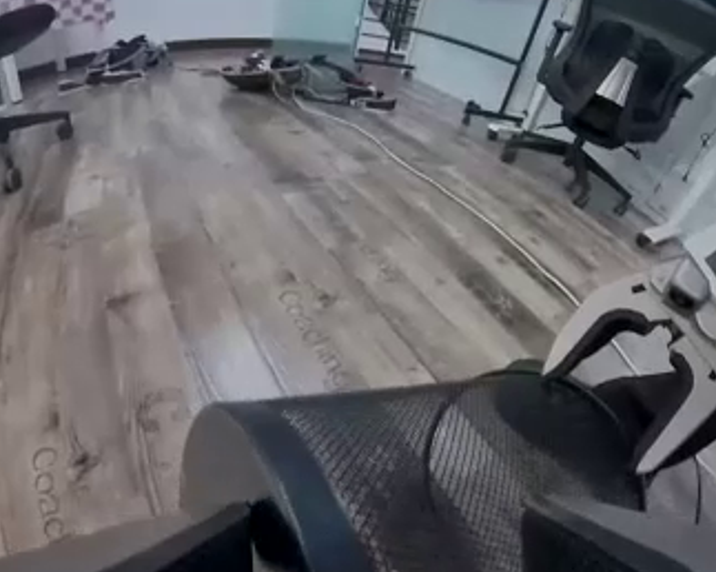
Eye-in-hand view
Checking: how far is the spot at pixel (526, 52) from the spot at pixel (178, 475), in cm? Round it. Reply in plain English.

Measured in 3D, the distance from the spot at pixel (526, 52) to the spot at pixel (178, 475) is 216 cm.

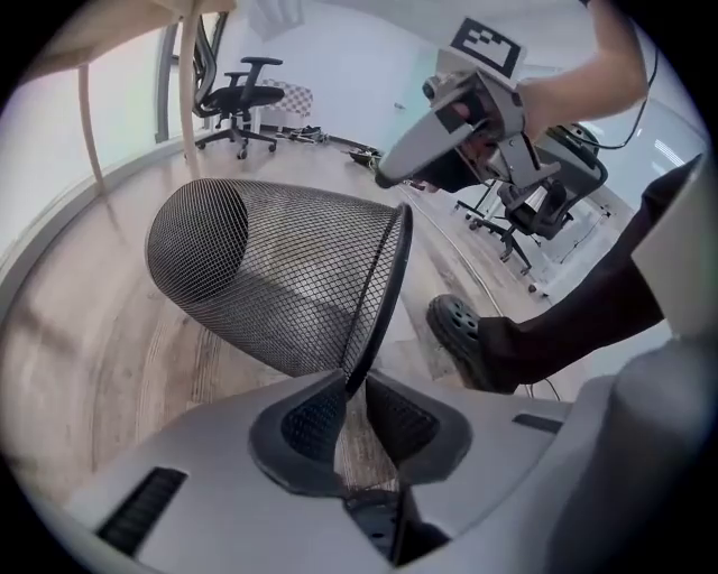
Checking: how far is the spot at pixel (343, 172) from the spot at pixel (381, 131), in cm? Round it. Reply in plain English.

Measured in 3D, the distance from the spot at pixel (343, 172) to the spot at pixel (381, 131) is 248 cm.

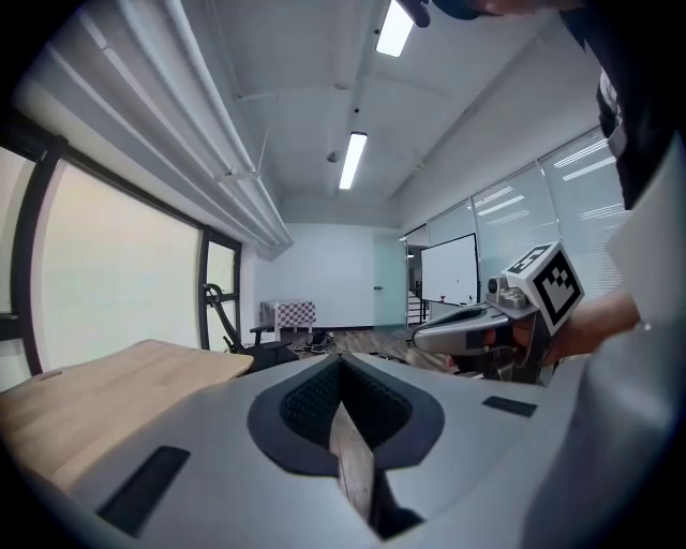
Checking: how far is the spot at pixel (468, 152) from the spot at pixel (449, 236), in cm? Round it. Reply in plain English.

Measured in 3D, the distance from the spot at pixel (468, 152) to the spot at pixel (449, 236) is 130 cm.

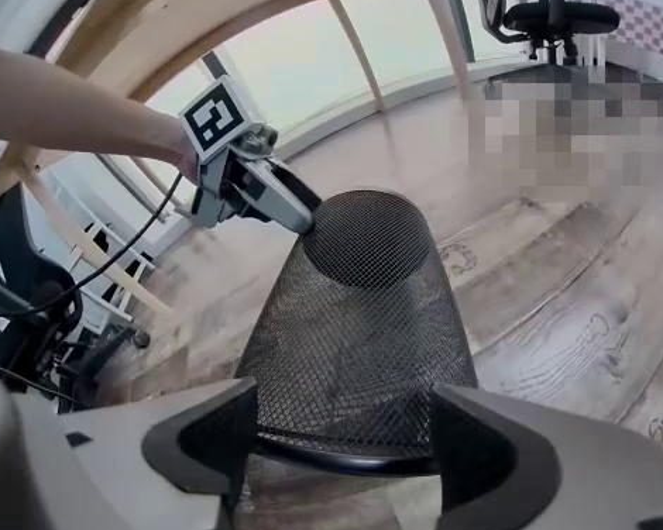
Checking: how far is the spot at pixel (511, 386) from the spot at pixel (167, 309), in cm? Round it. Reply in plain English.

Measured in 3D, the distance from the spot at pixel (511, 386) to the spot at pixel (167, 309) is 96 cm.

